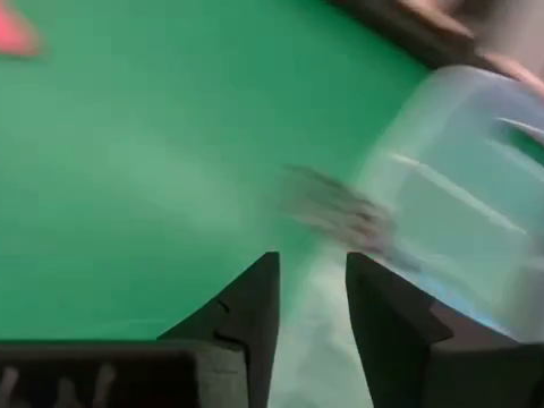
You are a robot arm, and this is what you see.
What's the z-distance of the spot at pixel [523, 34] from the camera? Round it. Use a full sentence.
In this image, the depth of the spot at pixel [523, 34] is roughly 25 centimeters.
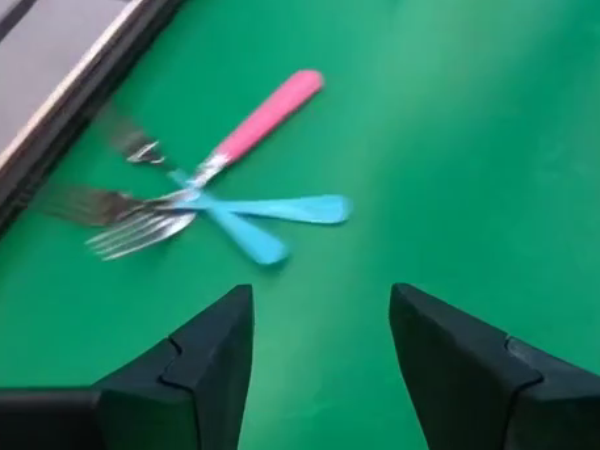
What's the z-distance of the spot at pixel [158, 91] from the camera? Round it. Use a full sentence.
In this image, the depth of the spot at pixel [158, 91] is roughly 31 centimeters.
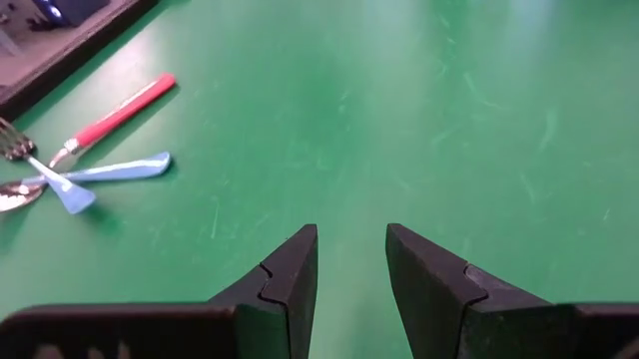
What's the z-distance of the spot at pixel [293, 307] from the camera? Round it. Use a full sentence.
In this image, the depth of the spot at pixel [293, 307] is roughly 6 centimeters.
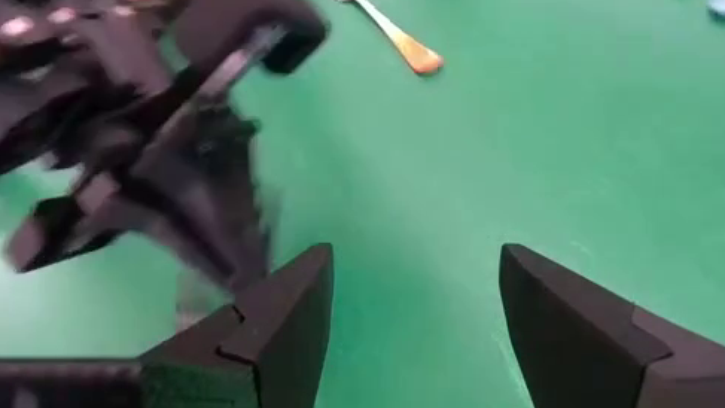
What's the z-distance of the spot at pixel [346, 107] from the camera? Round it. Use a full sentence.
In this image, the depth of the spot at pixel [346, 107] is roughly 36 centimeters.
